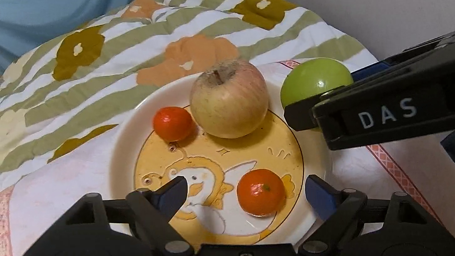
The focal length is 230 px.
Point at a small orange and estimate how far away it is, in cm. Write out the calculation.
Position in the image: (172, 123)
Opposite edges: (170, 106), (177, 142)
Size in the image = sqrt((177 - 170)^2 + (142 - 106)^2) = 37 px
Real size: about 3.4 cm
Depth = focal length * real size / size in the image = 230 * 3.4 / 37 = 21.1 cm
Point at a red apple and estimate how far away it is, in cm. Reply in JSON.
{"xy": [229, 99], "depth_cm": 18.4}
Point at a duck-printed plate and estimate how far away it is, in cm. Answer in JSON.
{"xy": [125, 128], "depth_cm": 21.0}
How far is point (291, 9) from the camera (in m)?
0.665
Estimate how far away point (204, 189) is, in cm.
19.7
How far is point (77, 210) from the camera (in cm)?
7.5
